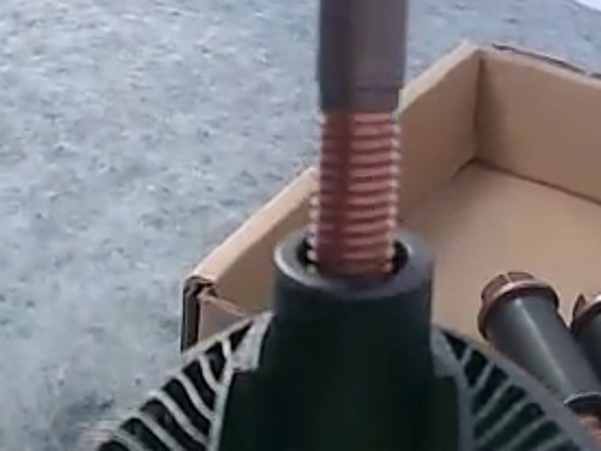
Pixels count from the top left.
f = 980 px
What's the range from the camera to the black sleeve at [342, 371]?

4.4 in.

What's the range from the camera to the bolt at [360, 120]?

4.1 in.

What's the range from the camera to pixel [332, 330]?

4.3 in.

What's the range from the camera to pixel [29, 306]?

9.4 in.

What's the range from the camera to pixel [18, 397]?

8.5 in.

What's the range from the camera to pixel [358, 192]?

4.2 in.

